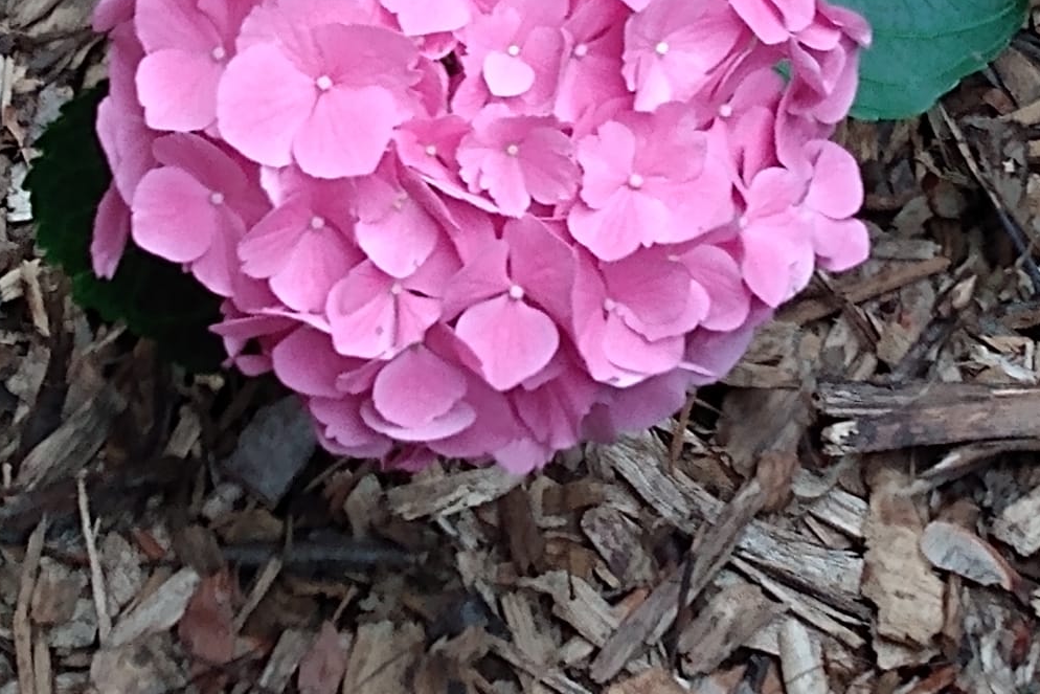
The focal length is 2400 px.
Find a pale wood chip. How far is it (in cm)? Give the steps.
Location: (900, 564)
Opposite edges: (882, 467), (916, 646)
Span in pixels = sqrt((916 - 882)^2 + (646 - 467)^2) = 182 px
Physical span ≈ 4.8 cm
Distance = focal length * physical span / span in pixels = 2400 * 4.8 / 182 = 63.3 cm
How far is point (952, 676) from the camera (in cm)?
62.3
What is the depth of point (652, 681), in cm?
61.3
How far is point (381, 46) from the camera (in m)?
0.45
